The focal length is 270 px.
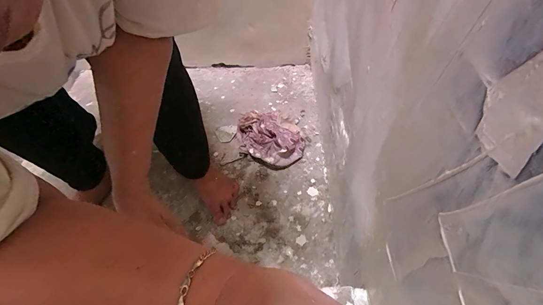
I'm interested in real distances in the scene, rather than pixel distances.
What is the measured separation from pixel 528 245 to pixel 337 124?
0.408 m

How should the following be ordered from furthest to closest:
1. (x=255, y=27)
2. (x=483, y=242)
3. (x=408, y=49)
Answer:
(x=255, y=27)
(x=408, y=49)
(x=483, y=242)

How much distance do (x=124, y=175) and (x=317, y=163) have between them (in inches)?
19.56

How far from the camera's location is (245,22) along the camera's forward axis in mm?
820

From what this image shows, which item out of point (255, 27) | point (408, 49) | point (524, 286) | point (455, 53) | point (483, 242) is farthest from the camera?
point (255, 27)

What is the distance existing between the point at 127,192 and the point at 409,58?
361mm

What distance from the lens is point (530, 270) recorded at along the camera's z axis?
0.111 m

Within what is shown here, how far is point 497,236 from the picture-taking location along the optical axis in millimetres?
129

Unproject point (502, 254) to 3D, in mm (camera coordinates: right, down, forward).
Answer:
(107, 47, 125)

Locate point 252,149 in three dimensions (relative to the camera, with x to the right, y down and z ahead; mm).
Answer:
(-52, -8, 744)

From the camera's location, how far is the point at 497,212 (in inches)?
5.11

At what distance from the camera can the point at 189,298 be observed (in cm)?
17.0

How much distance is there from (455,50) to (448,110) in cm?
3.6

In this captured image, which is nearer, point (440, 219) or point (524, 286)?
point (524, 286)

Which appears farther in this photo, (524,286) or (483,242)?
(483,242)

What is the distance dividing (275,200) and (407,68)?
52.0cm

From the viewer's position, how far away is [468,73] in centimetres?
15.3

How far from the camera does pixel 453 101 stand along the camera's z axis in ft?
0.539

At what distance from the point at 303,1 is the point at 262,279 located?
0.747 meters

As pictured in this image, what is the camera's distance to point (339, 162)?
48.0 cm

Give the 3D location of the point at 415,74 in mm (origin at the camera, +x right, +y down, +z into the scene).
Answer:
(114, -62, 213)

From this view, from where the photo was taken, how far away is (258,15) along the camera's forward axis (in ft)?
2.617
